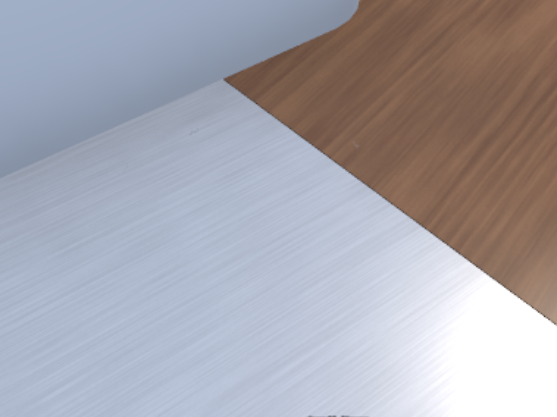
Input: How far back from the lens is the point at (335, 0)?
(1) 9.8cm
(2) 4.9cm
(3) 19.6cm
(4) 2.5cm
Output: 3
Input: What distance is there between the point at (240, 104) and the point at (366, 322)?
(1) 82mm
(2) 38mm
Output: 1
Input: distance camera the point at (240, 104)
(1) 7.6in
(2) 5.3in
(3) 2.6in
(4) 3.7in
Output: 1
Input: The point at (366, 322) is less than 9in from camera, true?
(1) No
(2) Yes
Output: 2
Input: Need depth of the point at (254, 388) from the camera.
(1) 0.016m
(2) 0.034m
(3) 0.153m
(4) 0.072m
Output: 3
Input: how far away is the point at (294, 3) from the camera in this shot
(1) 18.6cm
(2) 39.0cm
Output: 1
